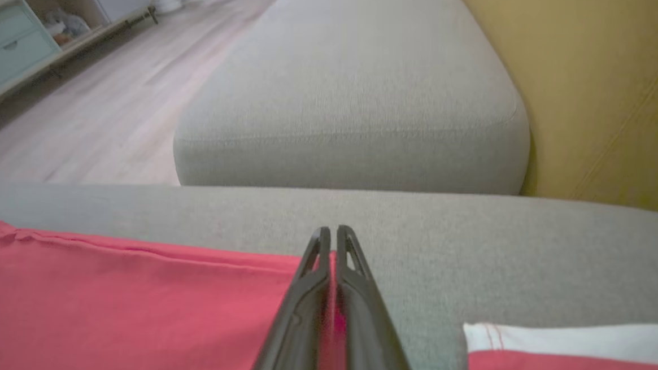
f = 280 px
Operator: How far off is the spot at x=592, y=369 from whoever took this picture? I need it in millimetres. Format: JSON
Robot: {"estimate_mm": 107}
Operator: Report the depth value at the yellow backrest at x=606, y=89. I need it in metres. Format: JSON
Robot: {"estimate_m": 0.27}
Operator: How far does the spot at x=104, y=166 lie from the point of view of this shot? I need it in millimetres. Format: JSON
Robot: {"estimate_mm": 1052}
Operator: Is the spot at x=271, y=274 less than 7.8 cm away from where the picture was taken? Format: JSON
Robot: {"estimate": false}
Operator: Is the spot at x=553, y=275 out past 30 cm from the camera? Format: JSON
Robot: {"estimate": false}
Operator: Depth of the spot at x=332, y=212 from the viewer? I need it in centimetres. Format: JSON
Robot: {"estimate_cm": 25}
